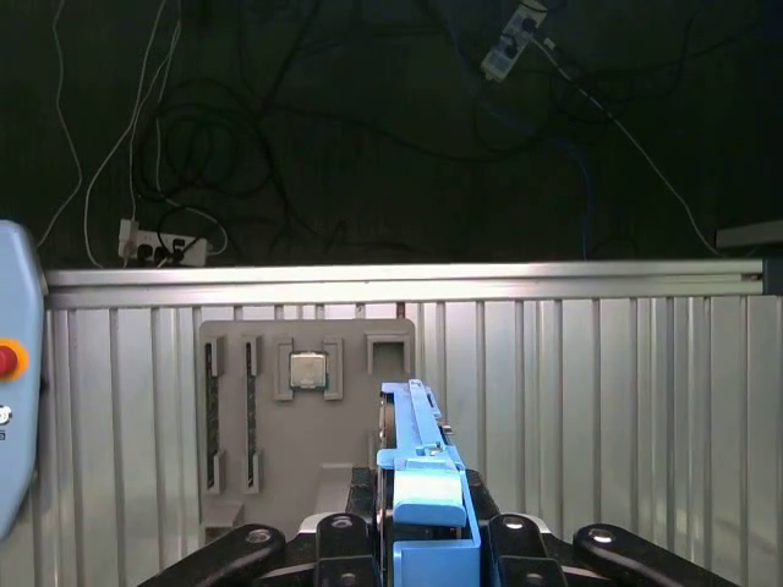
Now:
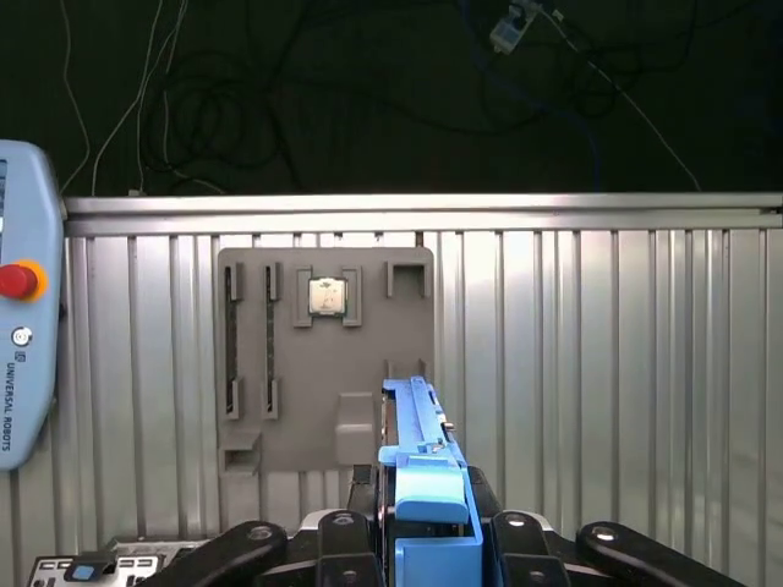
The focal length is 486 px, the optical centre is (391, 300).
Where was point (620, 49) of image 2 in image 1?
[612, 76]
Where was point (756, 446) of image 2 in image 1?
[738, 512]
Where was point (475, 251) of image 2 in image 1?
[456, 321]
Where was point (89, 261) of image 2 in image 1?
[71, 333]
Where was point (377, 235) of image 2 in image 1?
[358, 306]
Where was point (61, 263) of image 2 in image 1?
[42, 337]
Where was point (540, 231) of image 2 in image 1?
[521, 301]
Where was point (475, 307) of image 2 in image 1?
[456, 376]
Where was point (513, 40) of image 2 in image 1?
[505, 68]
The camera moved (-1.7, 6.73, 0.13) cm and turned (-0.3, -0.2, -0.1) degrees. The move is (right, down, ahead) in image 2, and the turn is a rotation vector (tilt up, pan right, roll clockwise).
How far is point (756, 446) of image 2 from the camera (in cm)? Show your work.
Match in image 1: (738, 512)
Lens distortion: small
Without the rotation = (738, 512) rotated by (0.3, 0.2, 0.1) degrees = (739, 510)
Shift in y = 510 − 446 = 64 px
Pixels from centre = 510 − 300 = 210 px
Depth = (focal length × move down − pixels from centre × move ahead) / shift = (486 × 6.73 − 210 × 0.13) / 64 = (3270.78 − 27.3) / 64 = 3243.48 / 64 = 50.7 cm
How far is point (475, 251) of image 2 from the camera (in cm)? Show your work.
Match in image 1: (456, 321)
Lens distortion: small
Without the rotation = (456, 321) rotated by (0.3, 0.2, 0.1) degrees = (458, 319)
Shift in y = 319 − 251 = 68 px
Pixels from centre = 319 − 300 = 19 px
Depth = (focal length × move down − pixels from centre × move ahead) / shift = (486 × 6.73 − 19 × 0.13) / 68 = (3270.78 − 2.47) / 68 = 3268.31 / 68 = 48.1 cm
